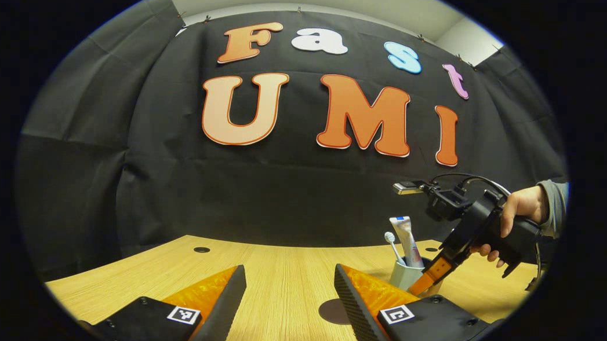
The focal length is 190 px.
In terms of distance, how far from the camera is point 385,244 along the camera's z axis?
0.692 meters

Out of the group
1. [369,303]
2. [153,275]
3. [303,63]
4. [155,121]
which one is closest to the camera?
[369,303]

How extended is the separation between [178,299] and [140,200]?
25.17 inches

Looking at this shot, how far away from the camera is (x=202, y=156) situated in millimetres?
585

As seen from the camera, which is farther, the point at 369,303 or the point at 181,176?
the point at 181,176

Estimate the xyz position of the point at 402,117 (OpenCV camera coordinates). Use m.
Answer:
(0.395, -0.248, 0.643)

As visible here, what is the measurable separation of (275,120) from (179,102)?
1.288 feet

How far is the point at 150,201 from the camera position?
0.488 metres

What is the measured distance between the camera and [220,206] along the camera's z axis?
60.0cm

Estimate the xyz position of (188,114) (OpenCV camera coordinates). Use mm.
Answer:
(-426, -257, 579)

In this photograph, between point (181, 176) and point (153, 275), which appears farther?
point (181, 176)

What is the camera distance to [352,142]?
2.057 feet

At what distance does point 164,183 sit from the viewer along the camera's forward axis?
532 millimetres

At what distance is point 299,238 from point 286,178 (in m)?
0.259

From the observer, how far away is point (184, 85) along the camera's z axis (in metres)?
0.552

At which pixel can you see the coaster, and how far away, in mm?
(330, 310), 265 mm

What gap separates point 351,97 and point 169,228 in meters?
0.874

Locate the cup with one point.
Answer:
(402, 275)

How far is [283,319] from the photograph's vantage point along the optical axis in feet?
0.746
